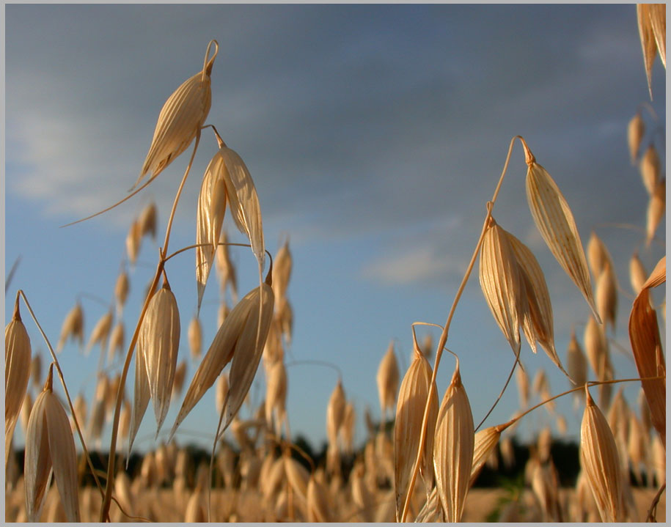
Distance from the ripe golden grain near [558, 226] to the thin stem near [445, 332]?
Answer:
2.2 centimetres.
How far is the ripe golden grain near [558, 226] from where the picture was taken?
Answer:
10.7 centimetres.
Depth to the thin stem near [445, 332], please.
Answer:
10.0 centimetres.
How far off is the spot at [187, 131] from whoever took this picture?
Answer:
10.9 centimetres.
